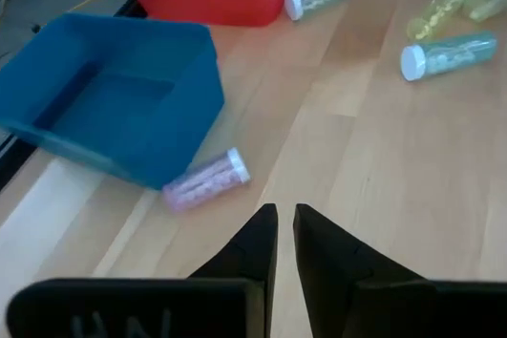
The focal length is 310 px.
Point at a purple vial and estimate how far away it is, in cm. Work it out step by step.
Location: (205, 179)
Edge pixels: (166, 201), (244, 162)
Size in the image = √((244 - 166)² + (201 - 162)²) = 87 px
Actual size ≈ 6.4 cm
Distance = focal length · actual size / size in the image = 310 · 6.4 / 87 = 22.8 cm
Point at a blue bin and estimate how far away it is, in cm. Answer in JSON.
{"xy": [100, 99], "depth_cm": 32.0}
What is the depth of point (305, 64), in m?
0.290
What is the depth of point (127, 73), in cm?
33.2
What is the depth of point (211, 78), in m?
0.247
